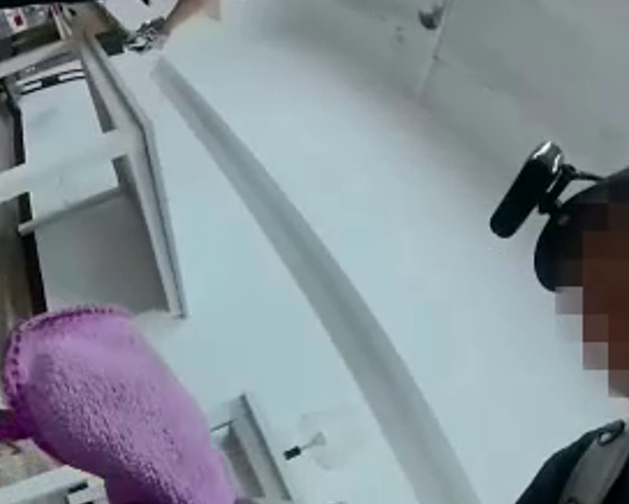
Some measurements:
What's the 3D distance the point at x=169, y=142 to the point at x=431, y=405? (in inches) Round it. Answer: ~88 inches
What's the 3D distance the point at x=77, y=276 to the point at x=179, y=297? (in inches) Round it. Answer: ~26 inches
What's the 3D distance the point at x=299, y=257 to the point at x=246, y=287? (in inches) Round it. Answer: ~13 inches
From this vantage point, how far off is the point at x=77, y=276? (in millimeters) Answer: ~1511 millimeters
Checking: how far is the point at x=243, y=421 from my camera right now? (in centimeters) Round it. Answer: ~78 centimeters
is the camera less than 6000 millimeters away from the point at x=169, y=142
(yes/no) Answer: Yes
